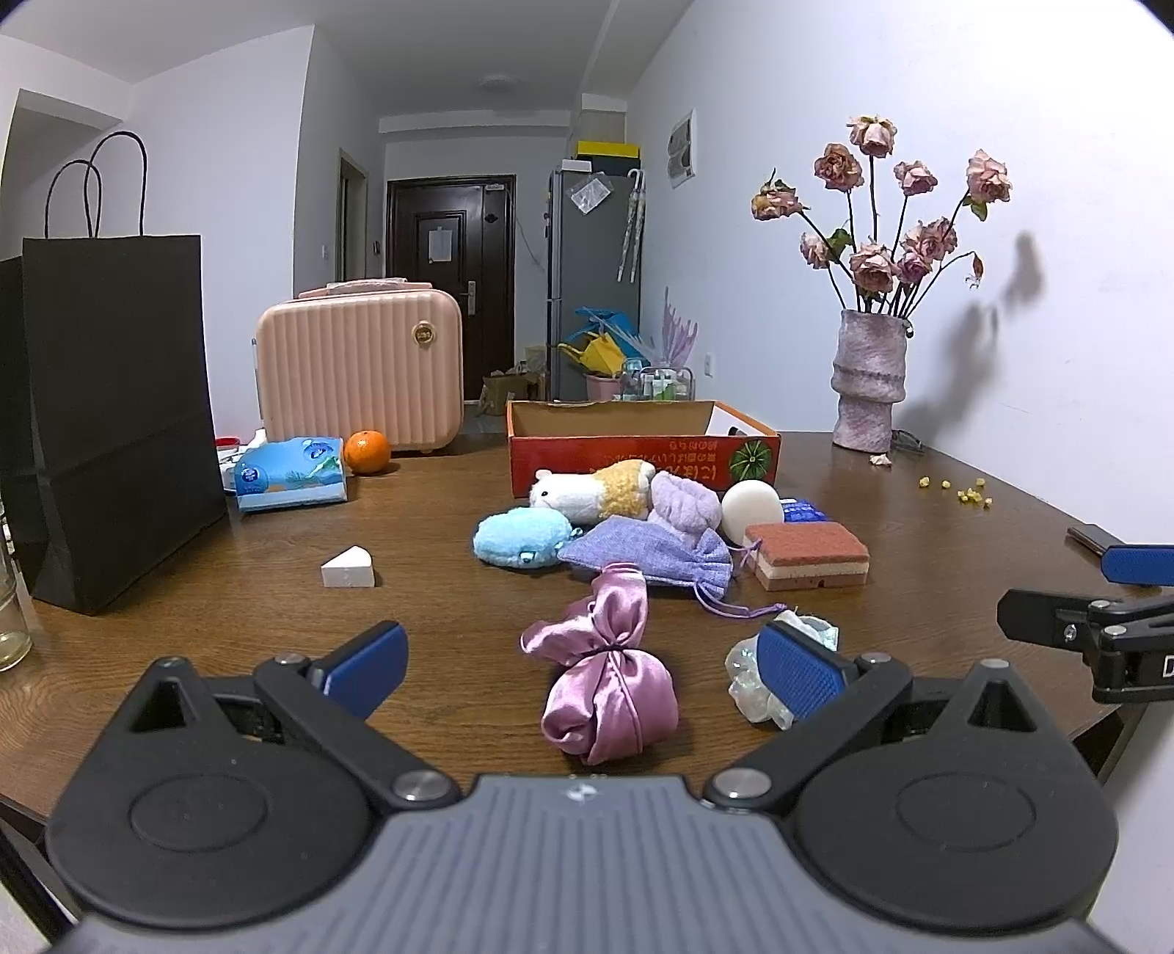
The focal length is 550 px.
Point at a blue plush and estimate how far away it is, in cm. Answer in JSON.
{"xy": [522, 538], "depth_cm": 45.4}
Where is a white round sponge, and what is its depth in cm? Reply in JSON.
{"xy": [750, 508], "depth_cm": 49.8}
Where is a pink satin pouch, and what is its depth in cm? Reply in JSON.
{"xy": [610, 675], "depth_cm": 26.0}
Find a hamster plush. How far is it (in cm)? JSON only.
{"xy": [595, 492], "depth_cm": 52.6}
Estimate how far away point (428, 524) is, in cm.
55.2
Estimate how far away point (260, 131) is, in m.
2.137
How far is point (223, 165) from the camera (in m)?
2.157
